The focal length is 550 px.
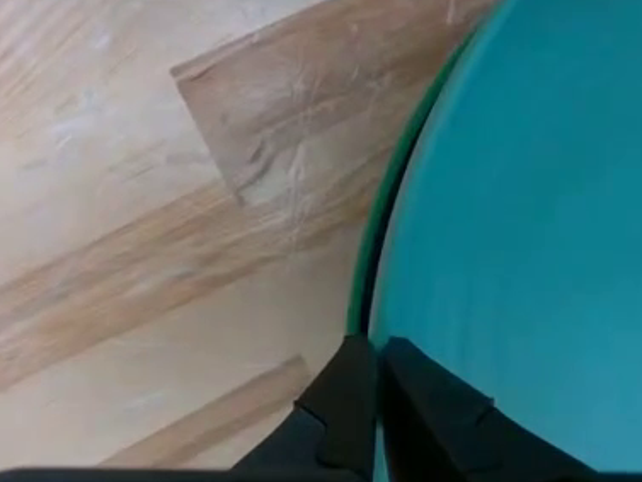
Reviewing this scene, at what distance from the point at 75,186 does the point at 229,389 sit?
7.3 cm

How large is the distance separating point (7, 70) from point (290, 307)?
0.332 feet

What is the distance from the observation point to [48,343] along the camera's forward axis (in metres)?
0.152

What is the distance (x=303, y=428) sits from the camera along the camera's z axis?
2.57 inches

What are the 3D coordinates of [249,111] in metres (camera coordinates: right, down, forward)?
(-0.021, -0.038, 0.163)

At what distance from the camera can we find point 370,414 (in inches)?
2.72

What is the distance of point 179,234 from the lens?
0.160 m

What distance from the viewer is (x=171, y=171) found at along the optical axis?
158 millimetres

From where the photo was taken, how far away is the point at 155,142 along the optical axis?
0.515 ft

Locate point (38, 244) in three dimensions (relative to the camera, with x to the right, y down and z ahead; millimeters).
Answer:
(-78, 1, 151)

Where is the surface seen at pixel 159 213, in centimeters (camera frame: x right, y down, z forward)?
(-4.6, -0.8, 15.8)

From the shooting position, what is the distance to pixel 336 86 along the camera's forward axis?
0.169m

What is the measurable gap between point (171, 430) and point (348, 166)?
0.314ft

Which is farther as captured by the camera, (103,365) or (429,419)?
(103,365)

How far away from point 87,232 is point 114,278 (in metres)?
0.015

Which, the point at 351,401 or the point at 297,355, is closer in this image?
the point at 351,401

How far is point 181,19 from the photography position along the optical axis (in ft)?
0.515

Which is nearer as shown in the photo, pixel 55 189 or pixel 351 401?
pixel 351 401

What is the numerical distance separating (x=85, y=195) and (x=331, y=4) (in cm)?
9.1

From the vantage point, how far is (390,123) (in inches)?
6.83
